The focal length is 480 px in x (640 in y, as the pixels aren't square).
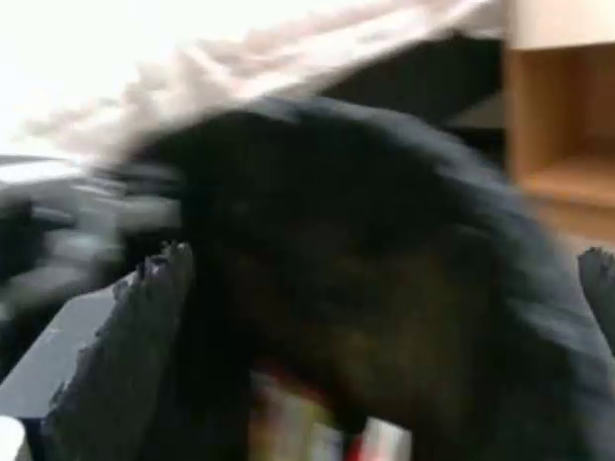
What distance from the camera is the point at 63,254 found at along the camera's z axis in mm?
213

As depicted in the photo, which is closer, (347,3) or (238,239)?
(238,239)

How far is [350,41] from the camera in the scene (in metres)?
0.731

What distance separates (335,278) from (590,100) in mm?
1087

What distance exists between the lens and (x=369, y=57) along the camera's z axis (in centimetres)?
76.8

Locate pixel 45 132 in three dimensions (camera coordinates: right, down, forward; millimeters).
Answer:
(-244, -68, 476)

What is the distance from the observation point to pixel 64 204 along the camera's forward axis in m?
0.212

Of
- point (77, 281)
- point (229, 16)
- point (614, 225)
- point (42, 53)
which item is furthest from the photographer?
point (614, 225)

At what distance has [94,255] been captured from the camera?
0.715 feet

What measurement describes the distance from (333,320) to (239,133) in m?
0.100

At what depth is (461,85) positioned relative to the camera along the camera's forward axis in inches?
38.62

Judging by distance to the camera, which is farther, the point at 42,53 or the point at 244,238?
the point at 42,53

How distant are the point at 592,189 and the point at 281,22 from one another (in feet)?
2.057

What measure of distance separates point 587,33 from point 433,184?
0.730 m

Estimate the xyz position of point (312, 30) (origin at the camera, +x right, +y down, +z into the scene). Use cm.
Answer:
(0.9, -20.8, 68.1)

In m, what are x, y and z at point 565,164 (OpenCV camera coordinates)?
(0.559, -0.108, 0.995)

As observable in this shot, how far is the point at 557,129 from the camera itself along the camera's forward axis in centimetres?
101.9

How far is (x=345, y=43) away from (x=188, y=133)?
51.6cm

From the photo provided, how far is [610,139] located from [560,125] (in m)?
0.143

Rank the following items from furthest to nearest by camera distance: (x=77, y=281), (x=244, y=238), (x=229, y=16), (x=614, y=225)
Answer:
(x=614, y=225) → (x=229, y=16) → (x=244, y=238) → (x=77, y=281)

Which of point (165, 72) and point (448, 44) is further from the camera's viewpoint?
point (448, 44)

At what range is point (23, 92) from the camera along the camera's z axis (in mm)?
459

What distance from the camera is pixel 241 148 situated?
0.259 metres
